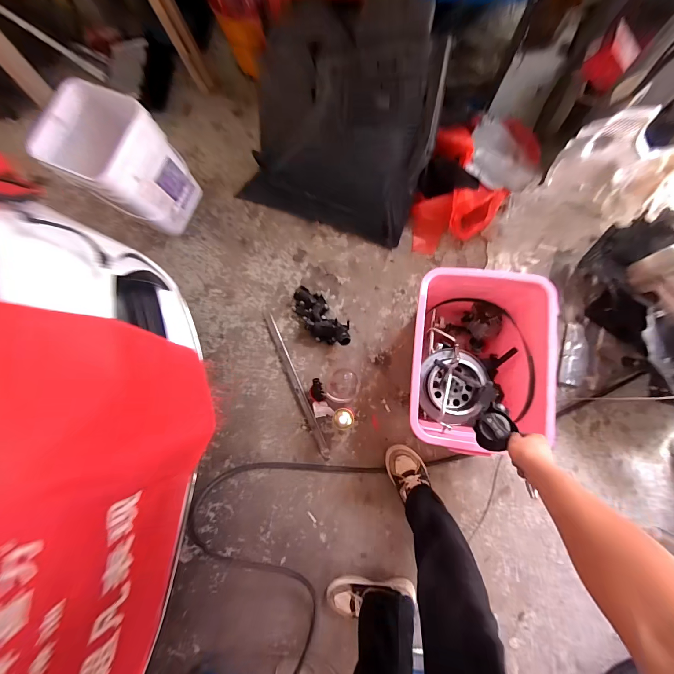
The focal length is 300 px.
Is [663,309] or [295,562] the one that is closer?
[663,309]

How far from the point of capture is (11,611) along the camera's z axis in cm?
36.4

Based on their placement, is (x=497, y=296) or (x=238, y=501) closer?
(x=497, y=296)

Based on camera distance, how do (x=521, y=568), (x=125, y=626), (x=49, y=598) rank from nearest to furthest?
1. (x=49, y=598)
2. (x=125, y=626)
3. (x=521, y=568)

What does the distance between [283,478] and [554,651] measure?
998mm

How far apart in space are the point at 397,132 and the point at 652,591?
1.064 metres

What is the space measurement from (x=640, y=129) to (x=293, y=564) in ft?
5.667

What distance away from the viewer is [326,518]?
1.022 metres

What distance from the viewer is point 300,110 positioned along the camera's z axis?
934 mm

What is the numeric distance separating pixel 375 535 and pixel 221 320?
3.033 feet

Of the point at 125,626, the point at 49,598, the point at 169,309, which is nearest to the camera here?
the point at 49,598

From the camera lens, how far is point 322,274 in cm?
112.3

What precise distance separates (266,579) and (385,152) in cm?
145.5

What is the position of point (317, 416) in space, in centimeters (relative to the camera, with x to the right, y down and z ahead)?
(-6.9, 27.5, 103.1)

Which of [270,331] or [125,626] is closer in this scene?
[125,626]

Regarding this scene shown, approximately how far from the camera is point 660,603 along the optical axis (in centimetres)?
26.0

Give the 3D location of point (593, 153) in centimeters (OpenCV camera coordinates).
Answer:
(81.7, -58.5, 94.8)

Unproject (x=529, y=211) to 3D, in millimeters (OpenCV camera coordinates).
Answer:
(690, -449, 1067)

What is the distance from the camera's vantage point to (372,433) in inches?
40.78

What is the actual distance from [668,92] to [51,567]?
1.759m

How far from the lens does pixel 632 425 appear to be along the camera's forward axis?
99.4 centimetres

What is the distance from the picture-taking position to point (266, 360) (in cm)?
109.3

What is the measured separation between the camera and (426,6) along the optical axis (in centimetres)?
73.9
